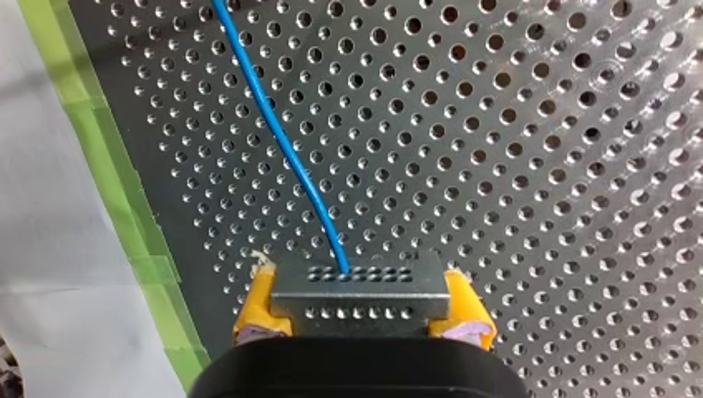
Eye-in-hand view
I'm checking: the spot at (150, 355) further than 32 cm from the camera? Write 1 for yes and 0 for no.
1

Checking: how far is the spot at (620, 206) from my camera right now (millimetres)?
283

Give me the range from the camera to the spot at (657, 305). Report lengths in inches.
11.9

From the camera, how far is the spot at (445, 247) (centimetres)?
32.6

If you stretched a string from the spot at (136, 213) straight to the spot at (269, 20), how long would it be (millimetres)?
188

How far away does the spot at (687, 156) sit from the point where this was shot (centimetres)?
26.3

